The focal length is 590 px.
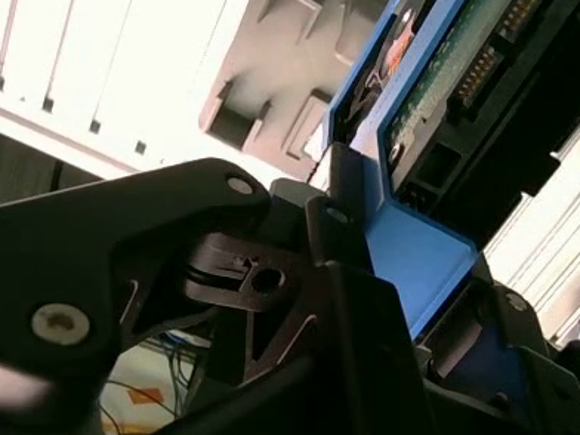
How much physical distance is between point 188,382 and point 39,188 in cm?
60.4

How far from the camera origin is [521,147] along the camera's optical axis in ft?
0.409

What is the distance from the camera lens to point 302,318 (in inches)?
3.86

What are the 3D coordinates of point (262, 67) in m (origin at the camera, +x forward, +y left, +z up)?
(0.462, 0.020, 0.115)

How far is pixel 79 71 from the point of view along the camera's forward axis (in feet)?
1.607

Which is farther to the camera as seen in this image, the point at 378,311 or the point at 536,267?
the point at 536,267

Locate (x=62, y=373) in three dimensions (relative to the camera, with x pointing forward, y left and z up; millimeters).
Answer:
(66, 25, -17)

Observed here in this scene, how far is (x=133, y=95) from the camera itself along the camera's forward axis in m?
0.494

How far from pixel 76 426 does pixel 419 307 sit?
3.44 inches

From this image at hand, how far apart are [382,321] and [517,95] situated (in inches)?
2.50

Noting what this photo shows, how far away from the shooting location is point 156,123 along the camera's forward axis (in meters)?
0.504

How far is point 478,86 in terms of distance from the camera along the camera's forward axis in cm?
12.4

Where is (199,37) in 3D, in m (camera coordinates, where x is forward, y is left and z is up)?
(0.465, 0.069, 0.137)

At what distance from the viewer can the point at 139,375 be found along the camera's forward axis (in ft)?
5.058

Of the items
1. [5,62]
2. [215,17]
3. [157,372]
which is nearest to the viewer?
[215,17]

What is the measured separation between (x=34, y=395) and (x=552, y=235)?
1.703 ft

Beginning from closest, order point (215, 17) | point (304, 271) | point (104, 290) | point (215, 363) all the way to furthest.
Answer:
point (104, 290) → point (304, 271) → point (215, 17) → point (215, 363)

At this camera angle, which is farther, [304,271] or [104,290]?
[304,271]

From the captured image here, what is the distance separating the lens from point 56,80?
19.51 inches

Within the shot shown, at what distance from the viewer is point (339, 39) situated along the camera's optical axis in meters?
0.443

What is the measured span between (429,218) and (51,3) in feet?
1.400

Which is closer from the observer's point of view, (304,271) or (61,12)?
(304,271)
